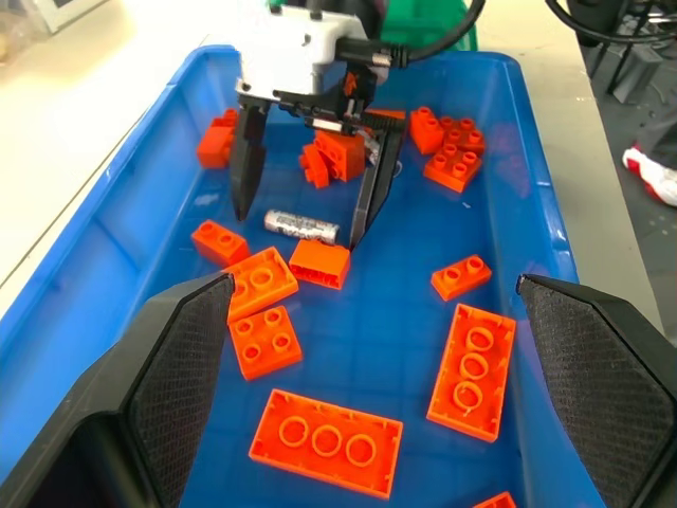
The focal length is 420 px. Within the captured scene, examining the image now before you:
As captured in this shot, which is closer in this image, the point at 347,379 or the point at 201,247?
the point at 347,379

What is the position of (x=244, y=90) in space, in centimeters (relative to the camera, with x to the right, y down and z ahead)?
(-5.0, -8.8, 22.1)

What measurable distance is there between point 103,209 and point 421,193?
0.19 metres

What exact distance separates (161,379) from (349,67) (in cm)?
19.8

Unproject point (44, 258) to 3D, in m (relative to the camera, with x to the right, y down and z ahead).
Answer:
(-0.131, 0.001, 0.184)

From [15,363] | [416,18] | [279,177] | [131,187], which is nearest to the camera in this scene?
[15,363]

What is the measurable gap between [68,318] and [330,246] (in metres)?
0.14

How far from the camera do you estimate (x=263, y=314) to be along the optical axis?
218 millimetres

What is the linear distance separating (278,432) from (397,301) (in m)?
0.09

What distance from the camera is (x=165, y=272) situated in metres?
0.25

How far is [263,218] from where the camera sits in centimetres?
27.2

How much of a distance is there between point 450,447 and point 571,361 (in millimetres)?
118

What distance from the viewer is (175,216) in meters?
0.27

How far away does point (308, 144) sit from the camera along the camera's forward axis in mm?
316

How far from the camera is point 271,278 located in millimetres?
227

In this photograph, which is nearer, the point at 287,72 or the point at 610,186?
the point at 287,72

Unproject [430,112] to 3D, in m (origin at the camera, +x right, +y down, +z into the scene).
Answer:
(0.066, -0.104, 0.302)

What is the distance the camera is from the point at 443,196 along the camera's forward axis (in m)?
0.28

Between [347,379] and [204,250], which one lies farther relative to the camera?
[204,250]

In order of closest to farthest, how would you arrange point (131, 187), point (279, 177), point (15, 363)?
point (15, 363) → point (131, 187) → point (279, 177)

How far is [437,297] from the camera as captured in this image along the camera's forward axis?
0.23m

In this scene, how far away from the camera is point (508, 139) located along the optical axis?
0.792 feet

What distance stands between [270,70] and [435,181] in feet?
0.45
